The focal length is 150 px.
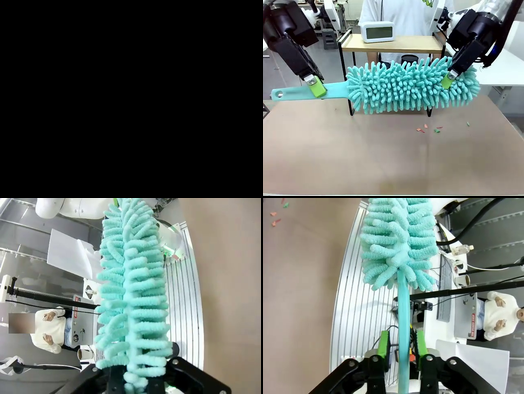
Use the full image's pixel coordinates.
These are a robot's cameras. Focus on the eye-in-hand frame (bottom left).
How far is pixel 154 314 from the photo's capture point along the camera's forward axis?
10.1 centimetres

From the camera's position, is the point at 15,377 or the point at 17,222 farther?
the point at 17,222

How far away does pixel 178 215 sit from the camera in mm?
1652

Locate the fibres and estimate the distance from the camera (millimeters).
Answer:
[134,288], 107 millimeters

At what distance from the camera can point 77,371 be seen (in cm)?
226.7

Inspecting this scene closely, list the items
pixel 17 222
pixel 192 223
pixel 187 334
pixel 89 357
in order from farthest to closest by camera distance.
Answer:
pixel 17 222 → pixel 89 357 → pixel 187 334 → pixel 192 223

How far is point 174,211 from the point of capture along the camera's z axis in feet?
5.652

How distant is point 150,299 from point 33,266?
9.150ft

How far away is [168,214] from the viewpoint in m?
1.799

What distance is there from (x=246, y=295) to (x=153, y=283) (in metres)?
0.413

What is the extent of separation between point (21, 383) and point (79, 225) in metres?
3.247

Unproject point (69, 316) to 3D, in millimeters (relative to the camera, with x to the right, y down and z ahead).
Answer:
(-778, 218, 1737)

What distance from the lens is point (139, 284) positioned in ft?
0.348

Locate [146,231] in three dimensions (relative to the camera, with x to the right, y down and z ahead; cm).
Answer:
(1.4, -6.0, 12.2)

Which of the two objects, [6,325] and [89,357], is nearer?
[89,357]

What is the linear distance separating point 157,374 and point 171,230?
33.98 inches

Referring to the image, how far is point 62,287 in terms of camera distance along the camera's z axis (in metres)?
2.496

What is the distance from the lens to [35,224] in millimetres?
2201
